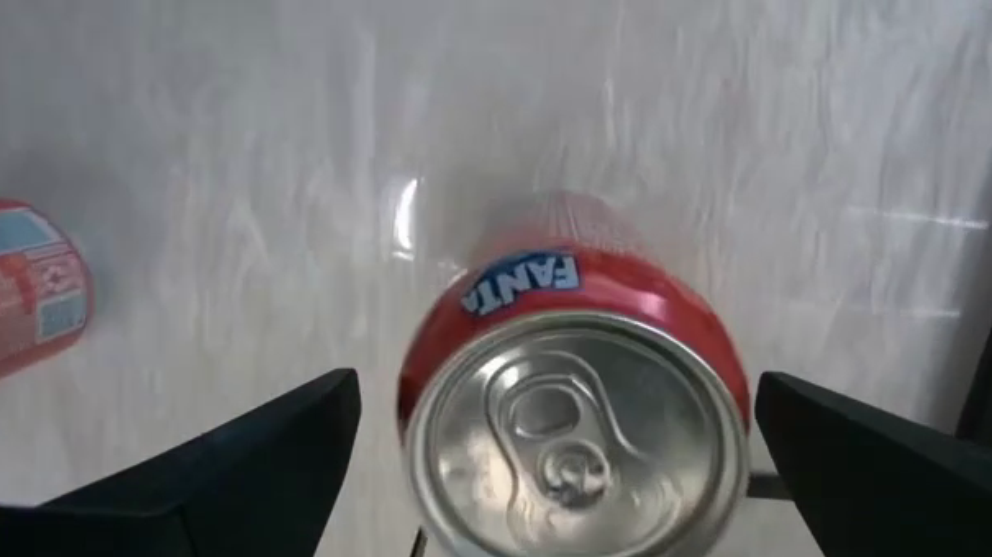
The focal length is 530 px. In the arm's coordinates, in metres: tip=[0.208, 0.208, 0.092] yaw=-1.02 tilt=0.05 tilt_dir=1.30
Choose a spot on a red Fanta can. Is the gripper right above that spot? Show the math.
Red Fanta can: pixel (573, 428)
Where the gripper would land: (560, 393)
Error right in the picture ≈ 0.001 m
Error up in the picture ≈ 0.002 m
Picture right, in the arm's axes = (cos(yaw), sin(yaw)) = (cos(-1.02), sin(-1.02)) = (0.523, -0.852)
Picture up, in the arm's axes = (-sin(yaw), cos(yaw)) = (0.852, 0.523)
Move = error right * picture right + error up * picture up = 0.001 * (0.523, -0.852) + 0.002 * (0.852, 0.523) = (0.002, 0.000) m
New position = tip + move = (0.208, 0.208) + (0.002, 0.000) = (0.210, 0.208) m
Distance to move = sqrt(0.002^2 + 0.000^2) = 0.002 m
Lined up (within 0.02 m)? 0.002 < 0.02, so yes
